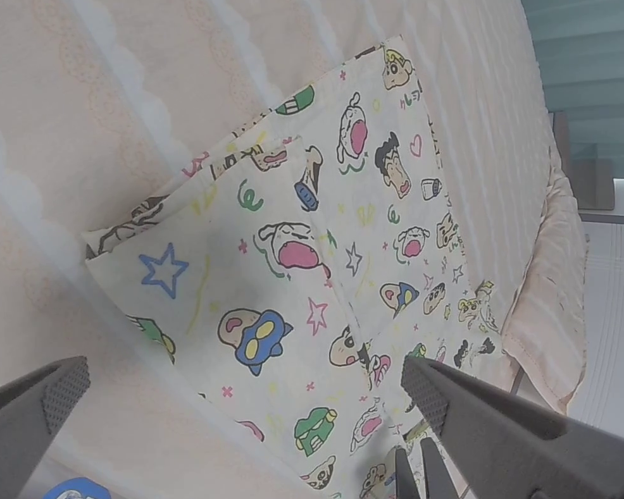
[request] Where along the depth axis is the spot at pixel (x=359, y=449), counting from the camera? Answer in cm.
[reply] 32.4 cm.
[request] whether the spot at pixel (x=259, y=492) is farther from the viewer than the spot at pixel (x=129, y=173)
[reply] Yes.
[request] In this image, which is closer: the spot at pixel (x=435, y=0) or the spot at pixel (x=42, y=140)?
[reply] The spot at pixel (x=42, y=140).
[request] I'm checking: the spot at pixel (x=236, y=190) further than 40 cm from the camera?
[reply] No.
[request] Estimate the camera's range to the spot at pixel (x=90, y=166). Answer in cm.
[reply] 12.8 cm.
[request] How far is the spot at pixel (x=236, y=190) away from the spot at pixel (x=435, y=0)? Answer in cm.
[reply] 39.6 cm.
